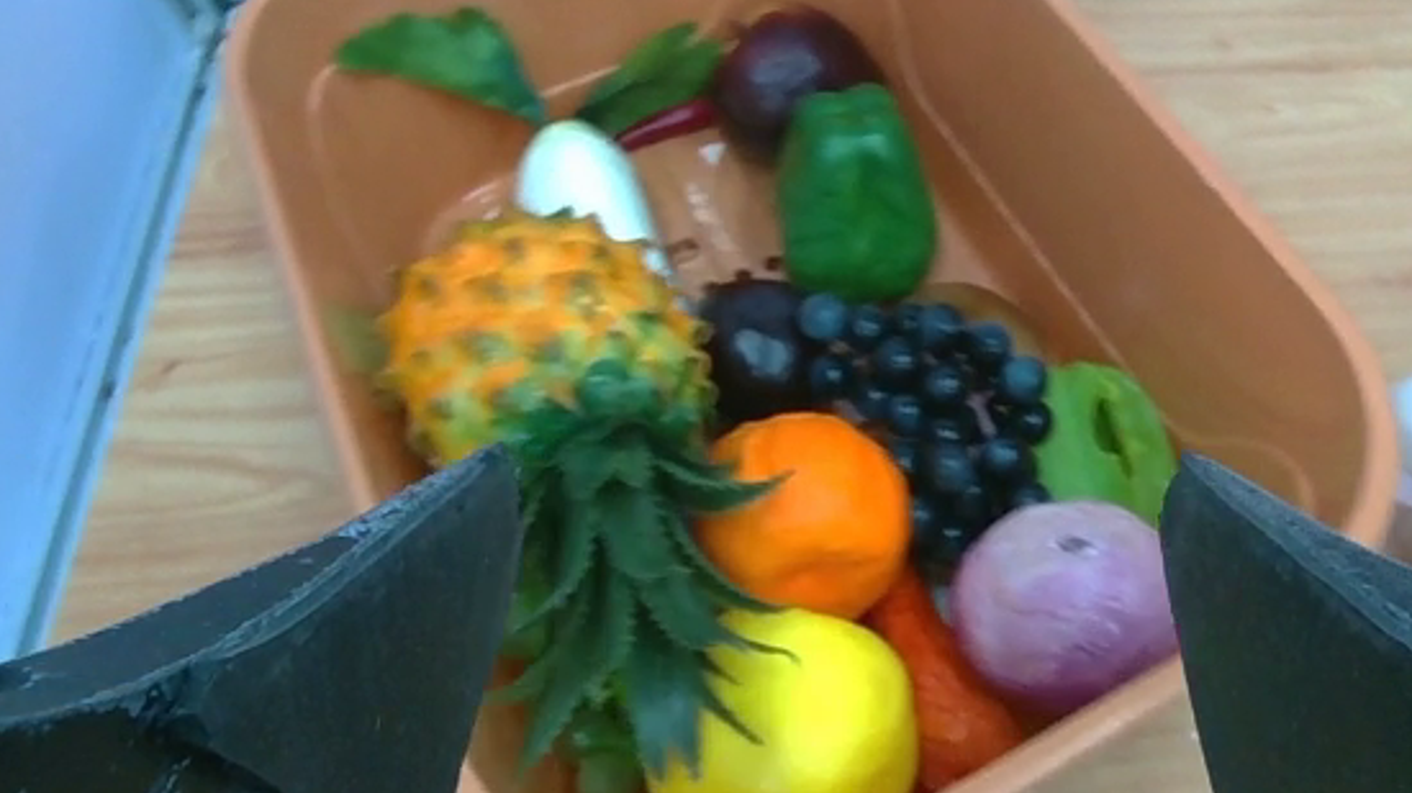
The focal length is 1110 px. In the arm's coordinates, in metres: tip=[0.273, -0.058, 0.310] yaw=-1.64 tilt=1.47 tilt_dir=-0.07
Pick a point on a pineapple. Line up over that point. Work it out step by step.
Pineapple: pixel (540, 350)
Going straight down, the gripper lands at: (850, 766)
Error right in the image ≈ -0.090 m
Error up in the image ≈ 0.106 m
Image right, in the arm's axes = (cos(yaw), sin(yaw)) = (cos(-1.64), sin(-1.64)) = (-0.069, -0.998)
Image up, in the arm's axes = (-sin(yaw), cos(yaw)) = (0.998, -0.069)
Move = error right * image right + error up * image up = -0.090 * (-0.069, -0.998) + 0.106 * (0.998, -0.069) = (0.112, 0.083) m
Goal = tip + move = (0.273, -0.058) + (0.112, 0.083) = (0.385, 0.025) m
Distance to move = sqrt(0.112^2 + 0.083^2) = 0.139 m
Lined up before the move (within 0.02 m)? 0.139 >= 0.02, so no
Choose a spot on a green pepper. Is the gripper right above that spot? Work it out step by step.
Green pepper: pixel (858, 219)
Going straight down, the gripper lands at: (850, 766)
Error right in the image ≈ 0.002 m
Error up in the image ≈ 0.222 m
Image right, in the arm's axes = (cos(yaw), sin(yaw)) = (cos(-1.64), sin(-1.64)) = (-0.069, -0.998)
Image up, in the arm's axes = (-sin(yaw), cos(yaw)) = (0.998, -0.069)
Move = error right * image right + error up * image up = 0.002 * (-0.069, -0.998) + 0.222 * (0.998, -0.069) = (0.221, -0.017) m
Goal = tip + move = (0.273, -0.058) + (0.221, -0.017) = (0.494, -0.075) m
Distance to move = sqrt(0.221^2 + (-0.017)^2) = 0.222 m
Lined up (within 0.02 m)? 0.222 >= 0.02, so no
